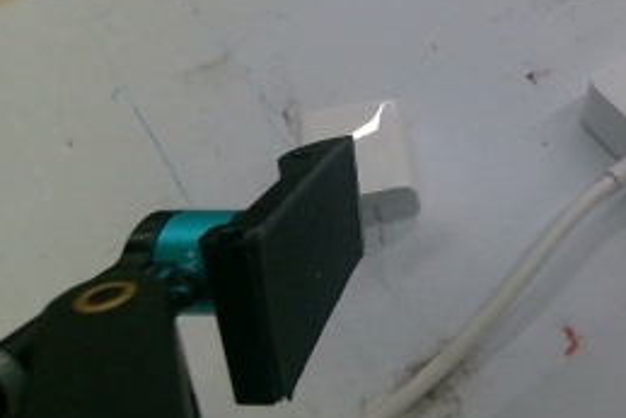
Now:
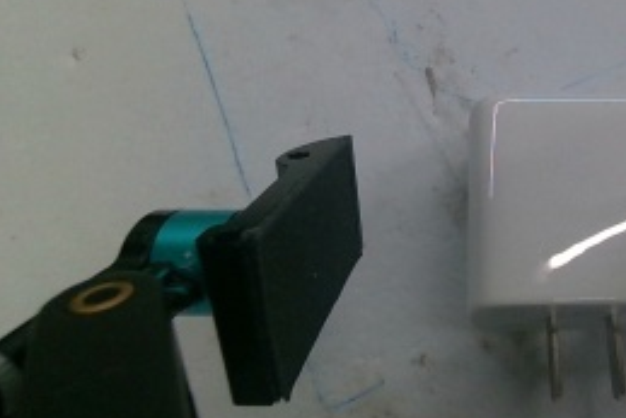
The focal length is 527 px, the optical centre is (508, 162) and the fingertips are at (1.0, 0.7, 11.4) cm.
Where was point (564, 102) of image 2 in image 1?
[343, 110]
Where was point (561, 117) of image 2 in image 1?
[342, 118]
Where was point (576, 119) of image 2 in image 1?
[350, 117]
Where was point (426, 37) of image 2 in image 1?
[282, 94]
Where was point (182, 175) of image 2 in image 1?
[147, 198]
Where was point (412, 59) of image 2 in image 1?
[274, 107]
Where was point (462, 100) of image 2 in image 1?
[305, 124]
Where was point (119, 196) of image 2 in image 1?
[110, 223]
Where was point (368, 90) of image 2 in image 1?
[250, 129]
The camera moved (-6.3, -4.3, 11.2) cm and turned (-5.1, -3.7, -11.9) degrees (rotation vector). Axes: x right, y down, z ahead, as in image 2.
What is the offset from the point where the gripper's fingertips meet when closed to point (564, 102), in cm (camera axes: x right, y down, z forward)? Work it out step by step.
Same point in image 1: (343, 110)
Lens distortion: small
Without the rotation = (343, 110) rotated by (5.1, 3.7, 11.9) degrees = (396, 34)
Disparity in x = 396 - 564 = -168 px
Pixels from centre = 396 - 508 = -112 px
Depth = (focal length · move right - pixels from centre · move ahead) / disparity = (527 · (-6.3) - (-112) · 11.2) / (-168) = (-3320.1 - (-1254.4)) / (-168) = -2065.7 / (-168) = 12.3 cm
Right of the camera = (x - centre x) · depth / focal length = (564 - 508) · 12.3 / 527 = 1.3 cm
Down from the camera = (y - centre y) · depth / focal length = (102 - 162) · 12.3 / 527 = -1.4 cm
Offset = (right, down, depth) - fingertips = (1.3, -1.4, 12.3) - (1.0, 0.7, 11.4) = (0.3, -2.1, 0.9) cm
Between the fingers? no
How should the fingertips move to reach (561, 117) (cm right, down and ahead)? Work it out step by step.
Same point in image 1: (342, 118)
Lens distortion: small
Without the rotation = (342, 118) rotated by (5.1, 3.7, 11.9) degrees = (394, 42)
Disparity in x = 394 - 561 = -167 px
Pixels from centre = 394 - 508 = -114 px
Depth = (focal length · move right - pixels from centre · move ahead) / disparity = (527 · (-6.3) - (-114) · 11.2) / (-167) = (-3320.1 - (-1276.8)) / (-167) = -2043.3 / (-167) = 12.2 cm
Right of the camera = (x - centre x) · depth / focal length = (561 - 508) · 12.2 / 527 = 1.2 cm
Down from the camera = (y - centre y) · depth / focal length = (117 - 162) · 12.2 / 527 = -1.0 cm
Offset = (right, down, depth) - fingertips = (1.2, -1.0, 12.2) - (1.0, 0.7, 11.4) = (0.2, -1.7, 0.8) cm
Between the fingers? maybe
